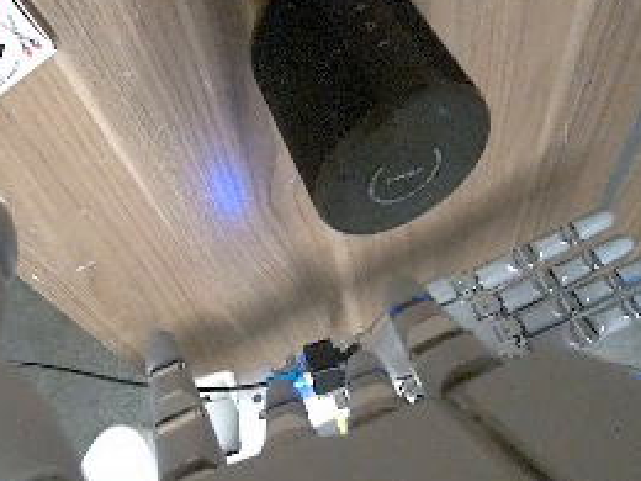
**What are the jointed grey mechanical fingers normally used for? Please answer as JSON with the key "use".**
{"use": "gripping and handling objects"}

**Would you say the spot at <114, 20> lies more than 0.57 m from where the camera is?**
No

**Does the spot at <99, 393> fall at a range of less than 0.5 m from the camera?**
No

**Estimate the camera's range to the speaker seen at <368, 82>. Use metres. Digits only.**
0.231

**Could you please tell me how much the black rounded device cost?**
I'm sorry, but I can't tell its price from the photo.

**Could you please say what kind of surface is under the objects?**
A light wood-grain surface.

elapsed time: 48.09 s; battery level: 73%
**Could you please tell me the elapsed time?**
48.09 s

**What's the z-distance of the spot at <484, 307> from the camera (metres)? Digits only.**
0.443

